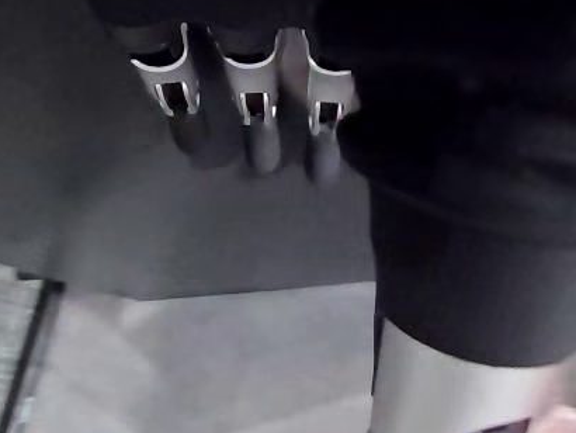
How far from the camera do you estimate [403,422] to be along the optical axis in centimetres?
8.3

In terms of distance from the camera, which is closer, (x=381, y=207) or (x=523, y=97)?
(x=523, y=97)

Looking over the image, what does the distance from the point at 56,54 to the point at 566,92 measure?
0.148 m

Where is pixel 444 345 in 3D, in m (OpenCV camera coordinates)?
(0.027, 0.022, 0.069)

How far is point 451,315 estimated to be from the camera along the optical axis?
0.215 ft

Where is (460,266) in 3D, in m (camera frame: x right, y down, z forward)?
(0.026, 0.008, 0.060)

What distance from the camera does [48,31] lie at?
135 millimetres

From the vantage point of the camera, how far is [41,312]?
693 mm

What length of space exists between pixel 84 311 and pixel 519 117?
2.369ft

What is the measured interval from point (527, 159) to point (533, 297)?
22 mm

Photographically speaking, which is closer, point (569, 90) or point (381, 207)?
point (569, 90)

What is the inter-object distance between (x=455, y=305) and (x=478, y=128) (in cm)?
2.9

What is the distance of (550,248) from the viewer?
0.176 feet

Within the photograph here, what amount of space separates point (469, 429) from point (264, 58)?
0.107 m

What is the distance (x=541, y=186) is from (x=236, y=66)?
98mm

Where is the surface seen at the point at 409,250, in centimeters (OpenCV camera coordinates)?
(2.0, 0.6, 6.6)

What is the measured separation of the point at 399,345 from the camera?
0.078m

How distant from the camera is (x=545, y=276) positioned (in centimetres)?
5.6

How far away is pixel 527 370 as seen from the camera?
0.067 meters

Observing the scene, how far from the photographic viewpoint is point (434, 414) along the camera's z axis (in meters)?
0.077
